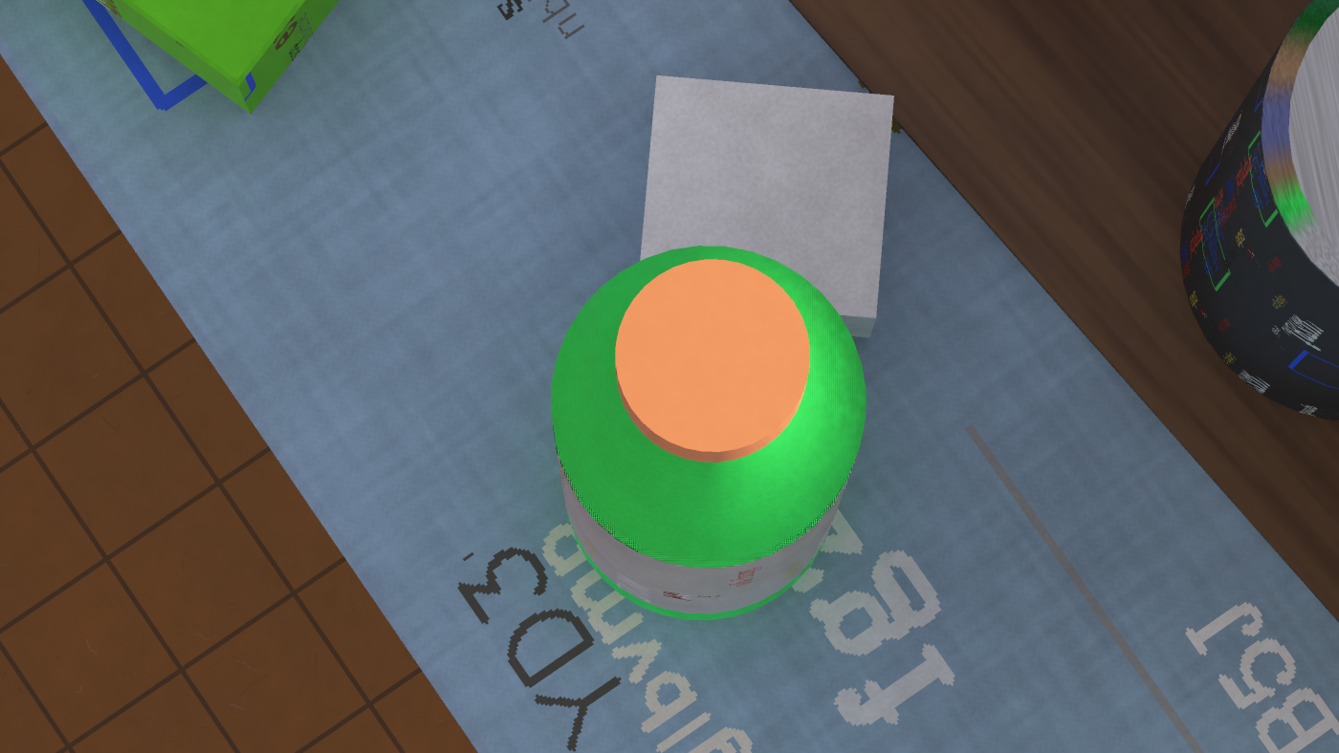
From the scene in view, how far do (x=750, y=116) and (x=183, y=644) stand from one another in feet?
2.780

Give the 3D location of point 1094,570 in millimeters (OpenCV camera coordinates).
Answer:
(81, 37, 843)

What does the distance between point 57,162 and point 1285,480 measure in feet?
2.954

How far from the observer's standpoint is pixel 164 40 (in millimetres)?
841

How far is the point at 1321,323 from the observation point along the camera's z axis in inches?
29.90

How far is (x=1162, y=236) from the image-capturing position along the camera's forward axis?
850 mm

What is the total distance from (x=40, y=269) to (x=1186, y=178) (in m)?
0.877

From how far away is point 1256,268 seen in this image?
768 mm

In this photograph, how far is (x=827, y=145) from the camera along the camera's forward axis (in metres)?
0.829

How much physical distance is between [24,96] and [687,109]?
87.8 centimetres

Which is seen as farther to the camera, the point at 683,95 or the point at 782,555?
the point at 683,95

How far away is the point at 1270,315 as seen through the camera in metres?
0.782

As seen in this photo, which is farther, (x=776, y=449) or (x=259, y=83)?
(x=259, y=83)

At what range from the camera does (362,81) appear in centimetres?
85.6

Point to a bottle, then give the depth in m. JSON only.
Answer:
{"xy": [706, 429], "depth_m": 0.677}

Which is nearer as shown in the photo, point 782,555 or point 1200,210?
point 782,555

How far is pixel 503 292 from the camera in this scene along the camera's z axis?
850mm

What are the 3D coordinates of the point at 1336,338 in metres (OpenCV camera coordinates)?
(0.115, -0.007, 0.763)
